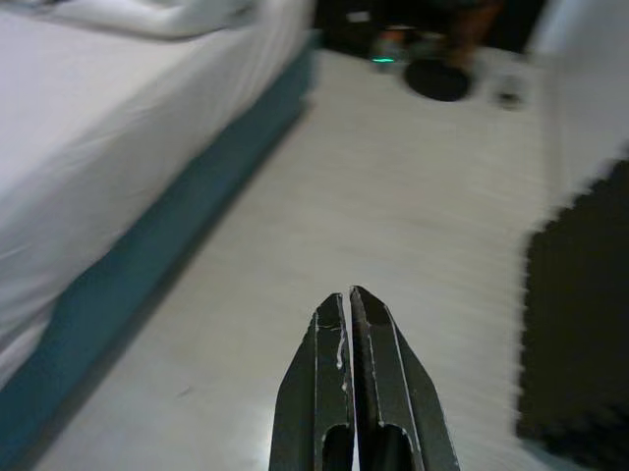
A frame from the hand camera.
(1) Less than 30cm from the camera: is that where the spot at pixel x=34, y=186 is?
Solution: nope
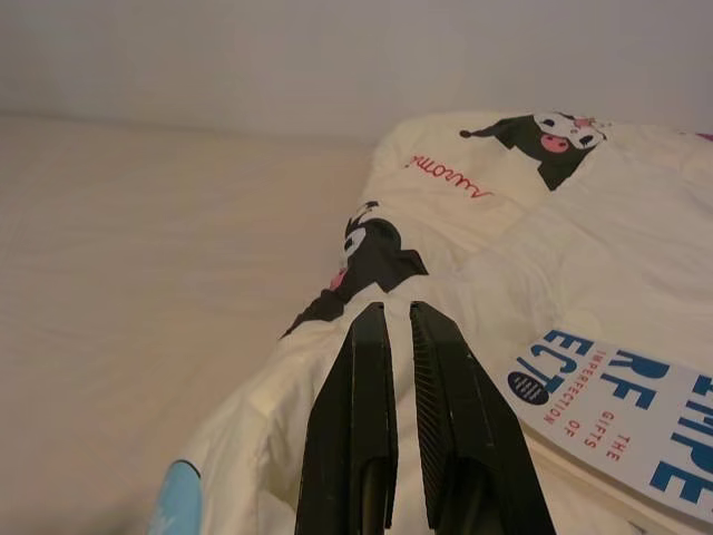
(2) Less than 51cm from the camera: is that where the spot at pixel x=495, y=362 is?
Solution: yep
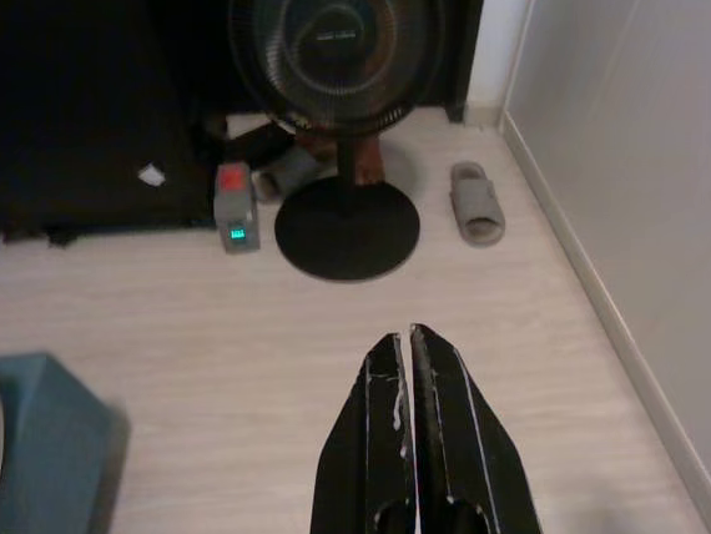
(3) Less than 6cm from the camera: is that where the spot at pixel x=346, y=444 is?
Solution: nope
